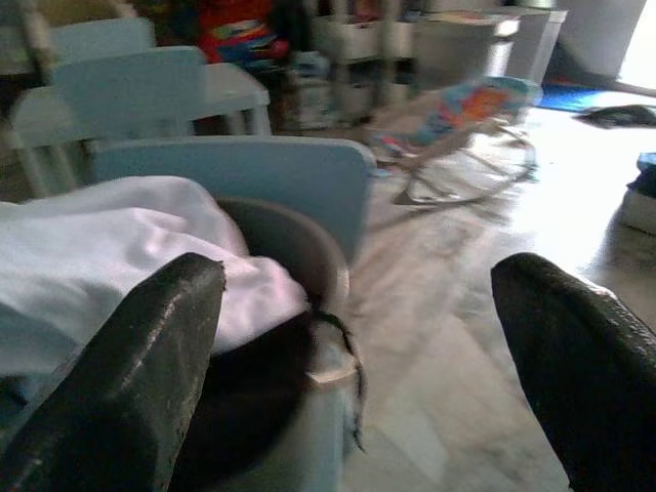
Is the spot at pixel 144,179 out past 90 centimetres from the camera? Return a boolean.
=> False
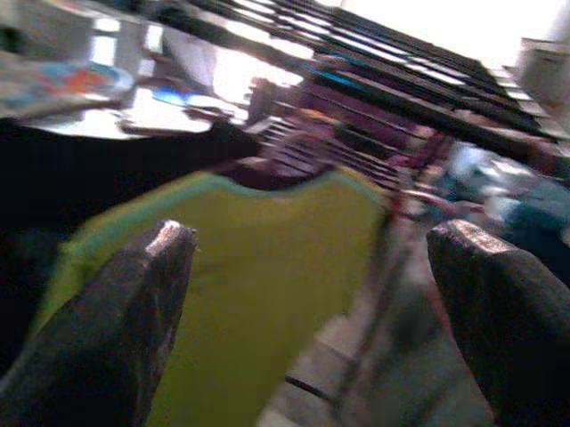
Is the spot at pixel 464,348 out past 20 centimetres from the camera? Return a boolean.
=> False
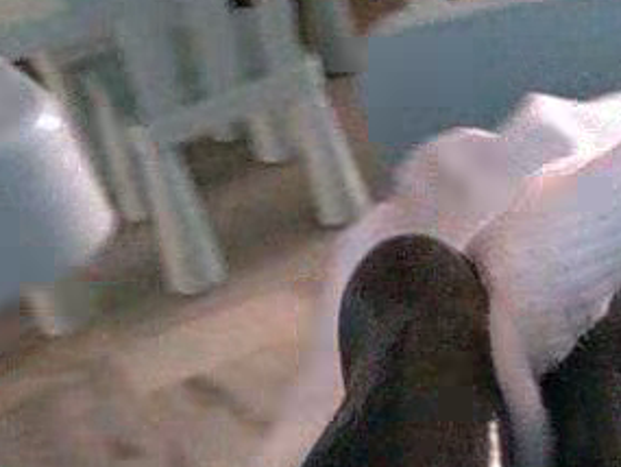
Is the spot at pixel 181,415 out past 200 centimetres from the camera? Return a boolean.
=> False
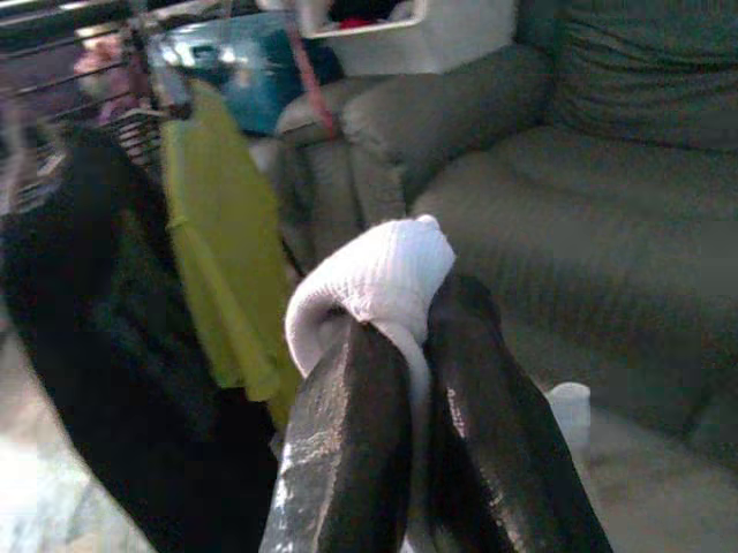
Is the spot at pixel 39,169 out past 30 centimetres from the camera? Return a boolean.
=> True
